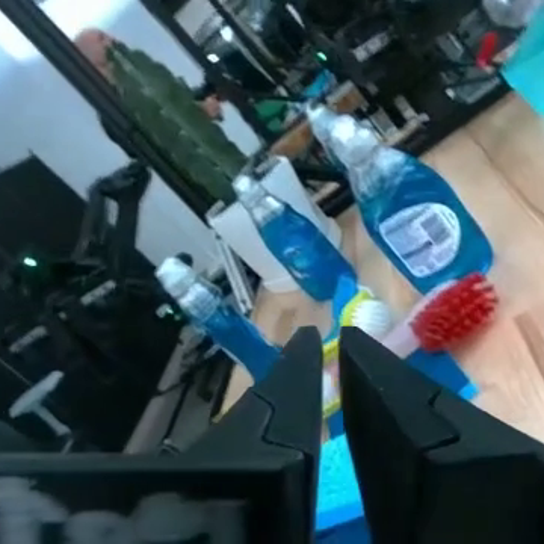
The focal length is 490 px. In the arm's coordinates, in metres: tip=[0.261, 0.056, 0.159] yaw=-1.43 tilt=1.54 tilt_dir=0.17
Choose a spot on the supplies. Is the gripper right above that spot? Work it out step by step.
Supplies: pixel (408, 227)
Going straight down, the gripper lands: below the picture
Offset right in the picture ≈ 0.017 m
Offset up in the picture ≈ 0.271 m
Picture right, in the arm's axes = (cos(yaw), sin(yaw)) = (cos(-1.43), sin(-1.43)) = (0.140, -0.990)
Picture up, in the arm's axes = (-sin(yaw), cos(yaw)) = (0.990, 0.140)
Move = offset right × picture right + offset up × picture up = 0.017 × (0.140, -0.990) + 0.271 × (0.990, 0.140) = (0.271, 0.021) m
New position = tip + move = (0.261, 0.056) + (0.271, 0.021) = (0.532, 0.077) m
Length of the move = √(0.271² + 0.021²) = 0.272 m
Lined up (within 0.02 m)? 0.272 ≥ 0.02, so no
